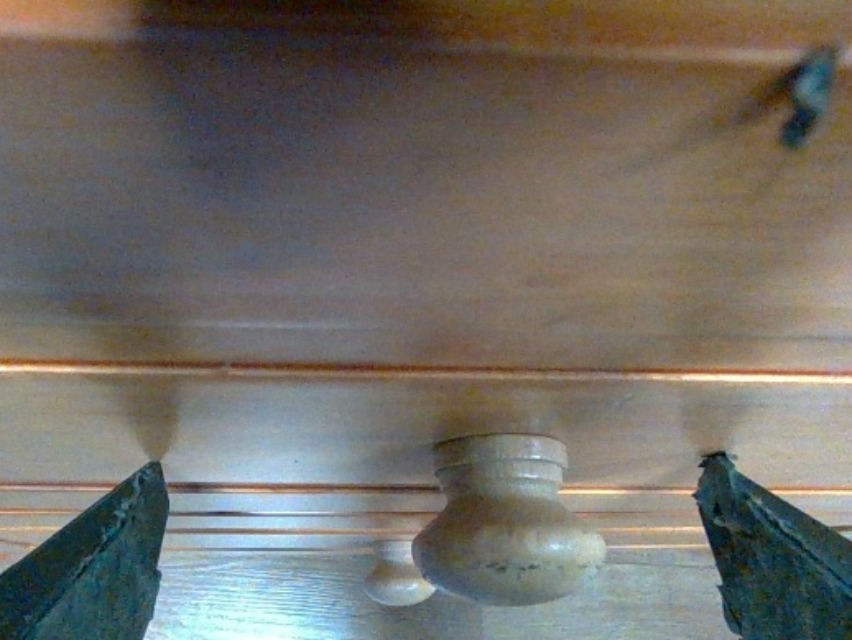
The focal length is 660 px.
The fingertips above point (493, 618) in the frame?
yes
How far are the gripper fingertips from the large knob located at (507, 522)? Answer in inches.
0.8
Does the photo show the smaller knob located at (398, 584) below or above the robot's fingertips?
below
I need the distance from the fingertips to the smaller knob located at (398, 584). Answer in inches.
5.4
